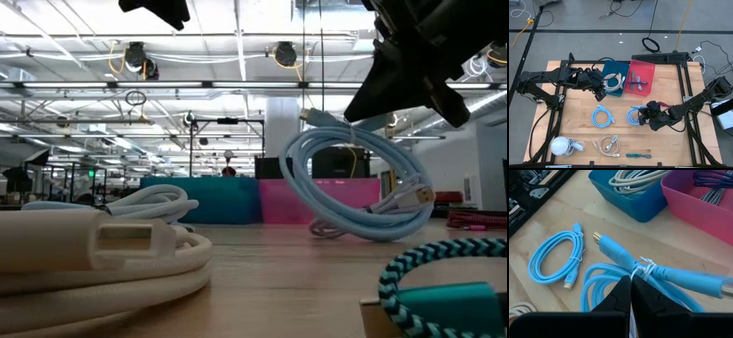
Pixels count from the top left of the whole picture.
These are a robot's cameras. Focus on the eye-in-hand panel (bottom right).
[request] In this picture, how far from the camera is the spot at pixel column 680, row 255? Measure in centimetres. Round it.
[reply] The spot at pixel column 680, row 255 sits about 24 centimetres away.
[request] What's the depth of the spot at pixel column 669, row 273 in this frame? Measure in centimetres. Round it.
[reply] Close to 10 centimetres.
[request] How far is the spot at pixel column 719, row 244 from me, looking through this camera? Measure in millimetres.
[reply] Somewhere near 224 millimetres.
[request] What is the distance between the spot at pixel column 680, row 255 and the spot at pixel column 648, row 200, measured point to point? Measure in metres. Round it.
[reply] Around 0.11 metres.
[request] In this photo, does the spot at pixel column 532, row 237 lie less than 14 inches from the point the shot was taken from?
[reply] Nope
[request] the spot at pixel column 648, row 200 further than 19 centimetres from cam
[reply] Yep
